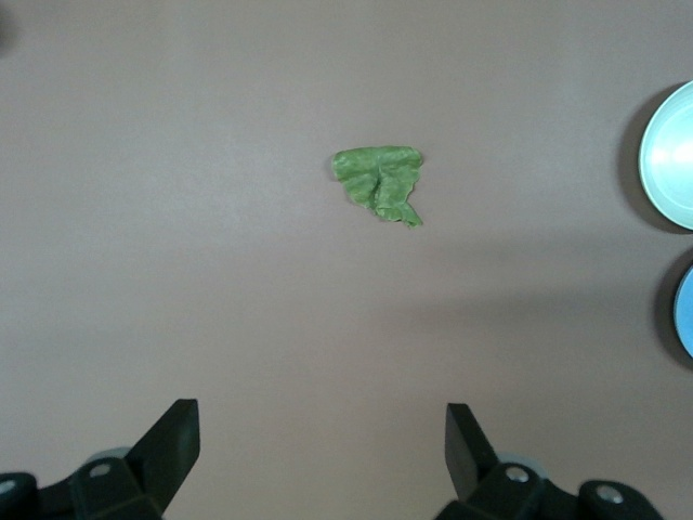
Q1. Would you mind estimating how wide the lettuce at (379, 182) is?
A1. 9.8 centimeters

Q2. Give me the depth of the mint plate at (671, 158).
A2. 54.5 centimeters

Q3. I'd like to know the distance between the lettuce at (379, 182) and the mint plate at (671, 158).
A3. 38.4 centimeters

